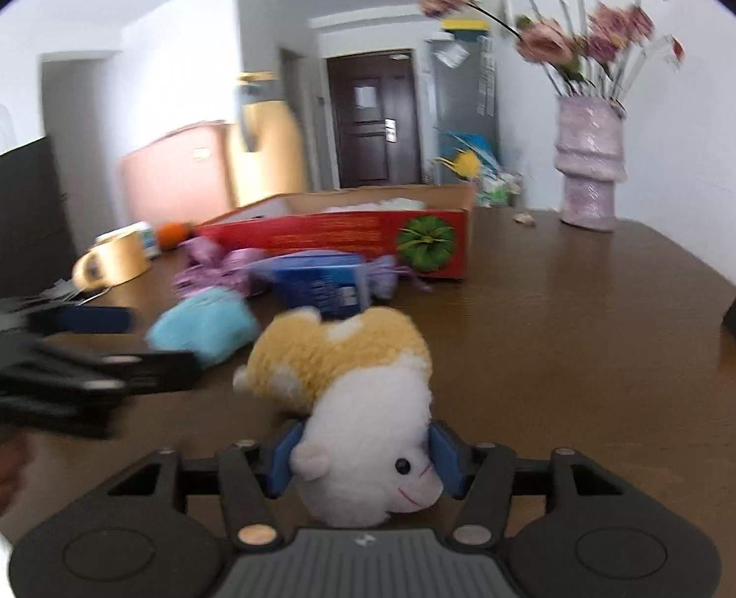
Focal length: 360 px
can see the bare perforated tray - nope
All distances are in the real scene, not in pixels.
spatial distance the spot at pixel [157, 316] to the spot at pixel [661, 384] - 477 mm
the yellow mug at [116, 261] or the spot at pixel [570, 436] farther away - the yellow mug at [116, 261]
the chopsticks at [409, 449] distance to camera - no chopsticks visible
